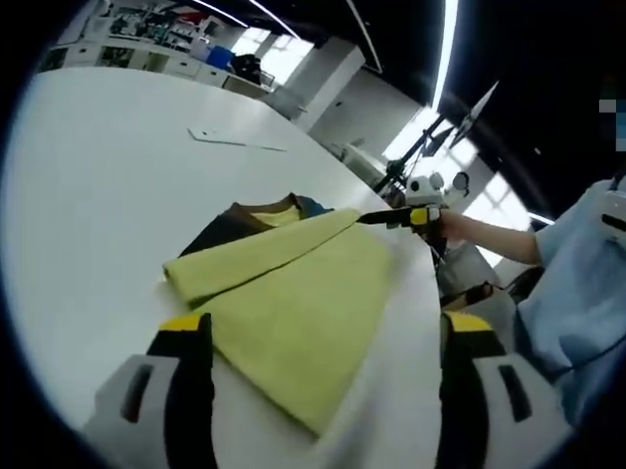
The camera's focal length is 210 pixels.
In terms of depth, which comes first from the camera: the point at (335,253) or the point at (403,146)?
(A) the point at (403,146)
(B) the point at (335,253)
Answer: (B)
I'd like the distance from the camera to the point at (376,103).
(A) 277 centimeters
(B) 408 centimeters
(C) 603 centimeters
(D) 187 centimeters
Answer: (B)
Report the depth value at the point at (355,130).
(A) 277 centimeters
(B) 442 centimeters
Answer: (B)
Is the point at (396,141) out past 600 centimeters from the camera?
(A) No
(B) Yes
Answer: (A)
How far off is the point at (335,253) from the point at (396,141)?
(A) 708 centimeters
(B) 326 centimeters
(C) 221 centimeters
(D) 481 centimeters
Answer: (D)
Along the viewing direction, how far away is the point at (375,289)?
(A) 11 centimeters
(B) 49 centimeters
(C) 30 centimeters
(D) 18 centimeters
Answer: (C)
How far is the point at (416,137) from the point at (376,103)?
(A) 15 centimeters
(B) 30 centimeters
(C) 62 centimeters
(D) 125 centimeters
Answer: (D)
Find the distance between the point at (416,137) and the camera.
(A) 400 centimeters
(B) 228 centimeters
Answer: (A)
